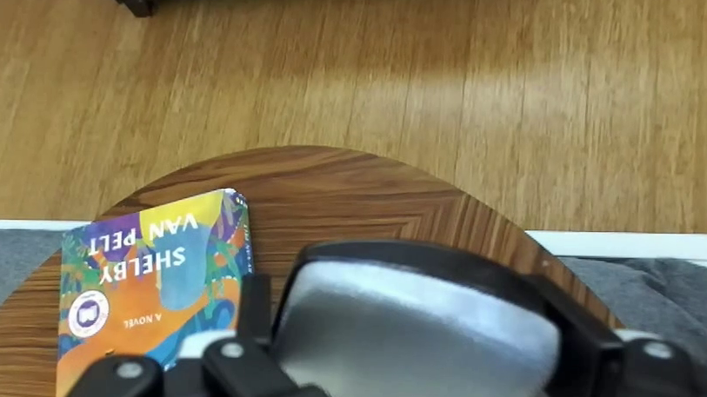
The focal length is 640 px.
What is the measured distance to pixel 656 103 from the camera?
144.2 cm

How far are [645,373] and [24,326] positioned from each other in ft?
1.771

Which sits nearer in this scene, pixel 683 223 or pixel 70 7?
pixel 683 223

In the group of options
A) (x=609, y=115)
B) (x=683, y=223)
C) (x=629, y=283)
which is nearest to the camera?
(x=629, y=283)

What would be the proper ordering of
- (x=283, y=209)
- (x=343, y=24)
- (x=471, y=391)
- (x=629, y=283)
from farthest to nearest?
1. (x=343, y=24)
2. (x=629, y=283)
3. (x=283, y=209)
4. (x=471, y=391)

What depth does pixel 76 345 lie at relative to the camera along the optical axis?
0.461m

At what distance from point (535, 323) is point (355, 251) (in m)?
0.041

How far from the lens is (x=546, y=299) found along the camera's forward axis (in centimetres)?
15.1

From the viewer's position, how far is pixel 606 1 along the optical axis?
5.116 feet

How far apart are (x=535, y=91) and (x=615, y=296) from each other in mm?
686

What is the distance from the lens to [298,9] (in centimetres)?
174.7

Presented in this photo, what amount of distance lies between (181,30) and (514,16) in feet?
2.954

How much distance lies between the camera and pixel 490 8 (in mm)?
1619

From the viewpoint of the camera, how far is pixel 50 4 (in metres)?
2.009

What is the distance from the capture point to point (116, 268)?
480 mm

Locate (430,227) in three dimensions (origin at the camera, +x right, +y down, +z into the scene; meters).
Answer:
(0.054, 0.021, 0.471)

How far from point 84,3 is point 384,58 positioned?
101.6 centimetres

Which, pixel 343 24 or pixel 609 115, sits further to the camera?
pixel 343 24

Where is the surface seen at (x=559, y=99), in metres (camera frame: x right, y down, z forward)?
(0.448, -0.216, 1.492)

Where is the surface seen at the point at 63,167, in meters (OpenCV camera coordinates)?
(-0.826, -0.091, 1.742)

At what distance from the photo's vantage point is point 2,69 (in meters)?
1.951

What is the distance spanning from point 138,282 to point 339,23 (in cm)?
133.9

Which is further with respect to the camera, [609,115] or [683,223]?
[609,115]
